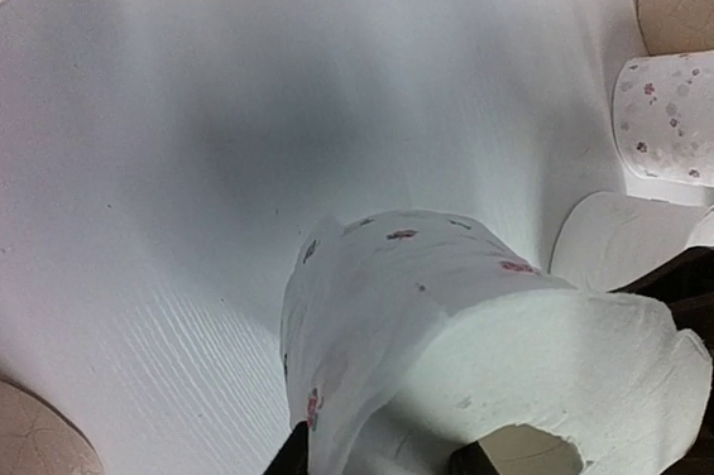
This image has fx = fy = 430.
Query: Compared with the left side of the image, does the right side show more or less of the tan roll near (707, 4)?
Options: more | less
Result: more
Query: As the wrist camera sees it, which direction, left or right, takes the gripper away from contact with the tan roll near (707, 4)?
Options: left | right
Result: left
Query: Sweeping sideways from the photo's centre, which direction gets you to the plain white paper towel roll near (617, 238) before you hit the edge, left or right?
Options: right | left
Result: right
